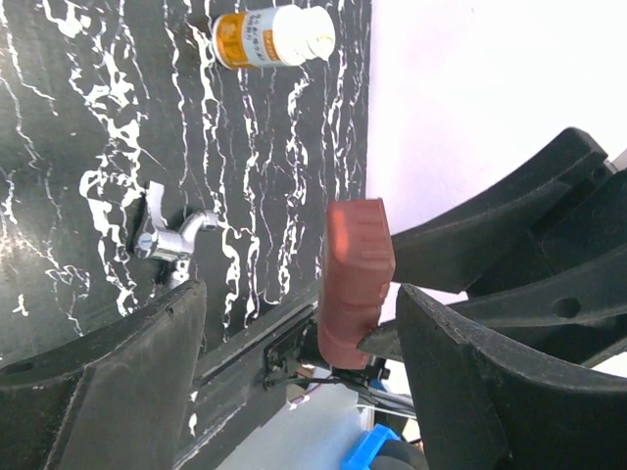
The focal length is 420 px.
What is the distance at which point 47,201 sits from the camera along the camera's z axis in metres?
0.289

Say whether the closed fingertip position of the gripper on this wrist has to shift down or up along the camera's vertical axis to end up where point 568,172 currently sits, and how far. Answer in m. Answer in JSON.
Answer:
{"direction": "up", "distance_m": 0.046}

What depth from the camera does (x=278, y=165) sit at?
1.733ft

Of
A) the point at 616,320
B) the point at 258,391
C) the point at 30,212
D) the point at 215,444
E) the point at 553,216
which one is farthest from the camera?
the point at 258,391

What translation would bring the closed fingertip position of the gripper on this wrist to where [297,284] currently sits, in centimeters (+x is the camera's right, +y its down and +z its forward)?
(-1.8, 5.3, 46.8)

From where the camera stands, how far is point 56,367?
2.84 inches

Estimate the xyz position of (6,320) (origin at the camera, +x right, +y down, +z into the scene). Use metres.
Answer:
(-0.206, 0.058, 0.276)

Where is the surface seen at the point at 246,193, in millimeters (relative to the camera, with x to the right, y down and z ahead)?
(-76, -47, 481)

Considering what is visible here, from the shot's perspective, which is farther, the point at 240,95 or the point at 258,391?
the point at 258,391

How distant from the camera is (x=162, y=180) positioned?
0.374m

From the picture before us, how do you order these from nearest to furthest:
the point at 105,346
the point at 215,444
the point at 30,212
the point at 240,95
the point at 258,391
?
1. the point at 105,346
2. the point at 30,212
3. the point at 240,95
4. the point at 215,444
5. the point at 258,391

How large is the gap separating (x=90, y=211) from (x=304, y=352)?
38.6 cm

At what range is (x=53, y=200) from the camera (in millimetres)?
293

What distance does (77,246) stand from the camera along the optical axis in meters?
0.313

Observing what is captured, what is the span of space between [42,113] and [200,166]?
0.501ft

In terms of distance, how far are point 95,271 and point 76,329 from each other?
4.6 cm

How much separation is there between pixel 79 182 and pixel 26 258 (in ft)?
0.211

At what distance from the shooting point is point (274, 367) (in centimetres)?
57.8

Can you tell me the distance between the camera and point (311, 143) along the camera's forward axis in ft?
1.941

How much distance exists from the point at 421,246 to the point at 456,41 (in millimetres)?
611

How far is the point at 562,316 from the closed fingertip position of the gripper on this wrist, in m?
0.097

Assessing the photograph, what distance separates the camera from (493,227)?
0.205 meters

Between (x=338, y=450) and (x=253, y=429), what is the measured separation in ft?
1.231

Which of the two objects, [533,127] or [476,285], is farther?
[533,127]

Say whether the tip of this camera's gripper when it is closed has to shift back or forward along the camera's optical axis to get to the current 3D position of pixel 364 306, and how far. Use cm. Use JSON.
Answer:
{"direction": "forward", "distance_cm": 2.2}

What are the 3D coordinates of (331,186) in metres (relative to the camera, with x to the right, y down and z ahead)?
(0.028, -0.075, 0.664)

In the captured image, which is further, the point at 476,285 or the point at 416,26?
the point at 416,26
